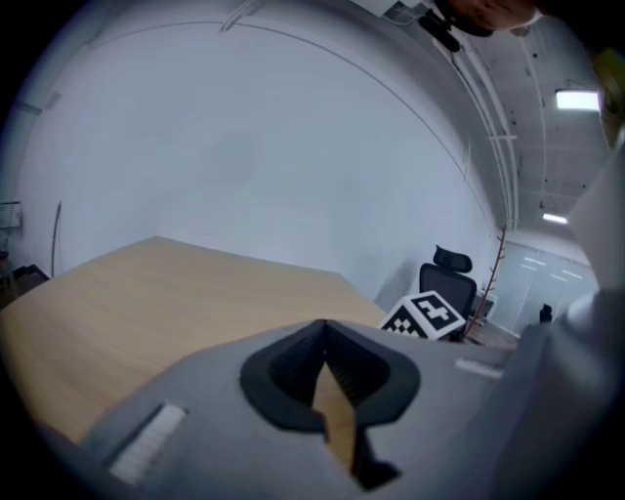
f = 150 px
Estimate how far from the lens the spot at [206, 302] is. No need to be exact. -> About 28 centimeters from the camera.
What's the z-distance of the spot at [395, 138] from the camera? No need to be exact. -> I'd estimate 75 centimeters.
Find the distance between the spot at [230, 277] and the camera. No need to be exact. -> Approximately 42 centimeters.
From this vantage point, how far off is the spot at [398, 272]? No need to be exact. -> Its depth is about 103 centimeters.
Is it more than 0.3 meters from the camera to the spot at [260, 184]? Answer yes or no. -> Yes.
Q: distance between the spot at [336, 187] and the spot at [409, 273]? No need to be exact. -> About 92 centimeters, straight-line.
